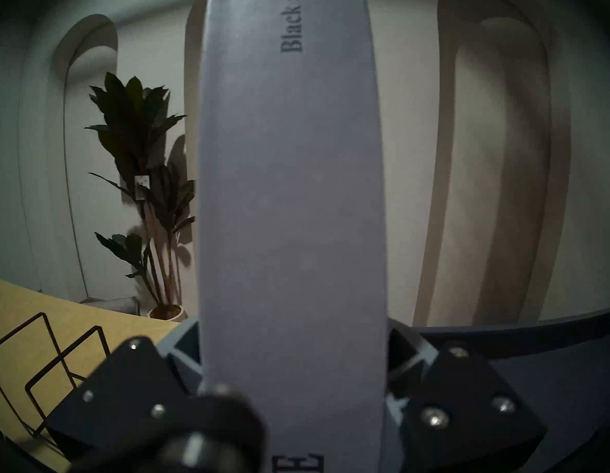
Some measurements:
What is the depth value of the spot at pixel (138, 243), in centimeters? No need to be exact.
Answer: Roughly 115 cm.
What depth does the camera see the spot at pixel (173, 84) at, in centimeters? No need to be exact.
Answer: It's roughly 122 cm from the lens.
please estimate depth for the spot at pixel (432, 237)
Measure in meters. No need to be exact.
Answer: Roughly 1.45 m from the viewpoint.
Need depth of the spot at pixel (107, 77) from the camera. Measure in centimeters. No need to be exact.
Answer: Estimated at 89 cm.
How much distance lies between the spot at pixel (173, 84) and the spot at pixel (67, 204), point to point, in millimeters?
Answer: It comes to 1437 mm.
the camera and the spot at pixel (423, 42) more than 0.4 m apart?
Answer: yes
